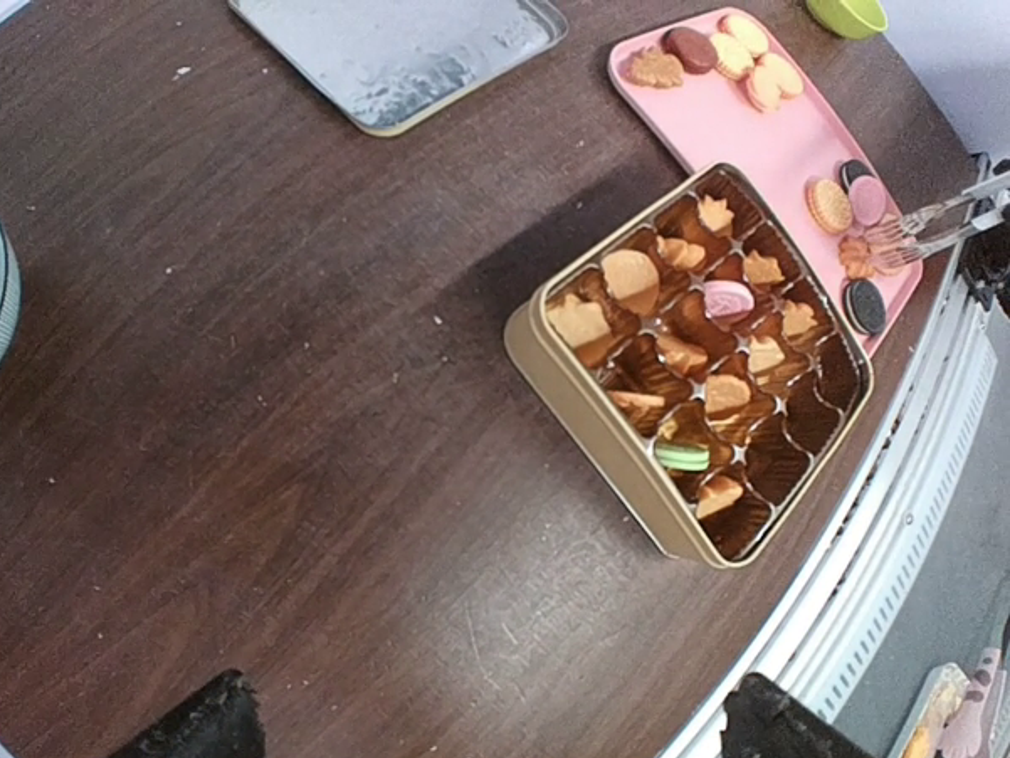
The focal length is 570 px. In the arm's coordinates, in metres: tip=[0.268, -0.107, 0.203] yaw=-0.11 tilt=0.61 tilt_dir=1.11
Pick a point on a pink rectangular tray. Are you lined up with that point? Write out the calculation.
Pink rectangular tray: pixel (704, 121)
Going straight down, the gripper lands at: (403, 575)
Offset right in the picture ≈ 0.210 m
Offset up in the picture ≈ 0.317 m
Picture right, in the arm's axes = (cos(yaw), sin(yaw)) = (cos(-0.11), sin(-0.11)) = (0.994, -0.110)
Picture up, in the arm's axes = (-sin(yaw), cos(yaw)) = (0.110, 0.994)
Move = offset right · picture right + offset up · picture up = 0.210 · (0.994, -0.110) + 0.317 · (0.110, 0.994) = (0.244, 0.292) m
Goal = tip + move = (0.268, -0.107) + (0.244, 0.292) = (0.512, 0.185) m
Distance to move = √(0.244² + 0.292²) = 0.381 m
Lined up (within 0.02 m)? 0.381 ≥ 0.02, so no
